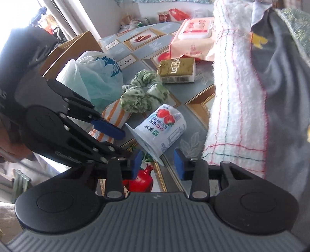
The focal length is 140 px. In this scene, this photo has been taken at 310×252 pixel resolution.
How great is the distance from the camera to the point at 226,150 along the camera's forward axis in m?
0.135

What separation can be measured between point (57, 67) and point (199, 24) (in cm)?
40.7

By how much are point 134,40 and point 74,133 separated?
45.7cm

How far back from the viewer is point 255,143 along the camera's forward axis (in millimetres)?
130

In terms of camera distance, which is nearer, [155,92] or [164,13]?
[155,92]

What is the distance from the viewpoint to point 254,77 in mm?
172

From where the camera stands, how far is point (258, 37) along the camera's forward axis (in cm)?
20.4

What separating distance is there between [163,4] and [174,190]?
1899 mm

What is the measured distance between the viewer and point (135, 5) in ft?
4.717

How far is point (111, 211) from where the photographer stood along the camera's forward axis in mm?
45

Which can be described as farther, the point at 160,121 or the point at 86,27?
the point at 86,27

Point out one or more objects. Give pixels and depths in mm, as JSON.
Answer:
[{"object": "orange-striped sock", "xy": [114, 116], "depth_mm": 239}, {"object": "green scrunchie", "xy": [143, 95], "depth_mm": 234}, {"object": "strawberry yogurt cup", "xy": [162, 127], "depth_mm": 182}, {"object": "cardboard box", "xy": [73, 48], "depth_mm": 359}]

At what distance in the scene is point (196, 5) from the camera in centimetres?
122.5

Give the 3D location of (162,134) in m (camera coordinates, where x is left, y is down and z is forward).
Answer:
(-0.007, 0.019, 0.181)

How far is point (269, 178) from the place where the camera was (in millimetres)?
113

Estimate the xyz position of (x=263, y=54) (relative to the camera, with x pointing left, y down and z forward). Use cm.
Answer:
(-18.7, -11.4, 18.4)

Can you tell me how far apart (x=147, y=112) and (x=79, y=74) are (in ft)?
0.517

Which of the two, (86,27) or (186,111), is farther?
(86,27)
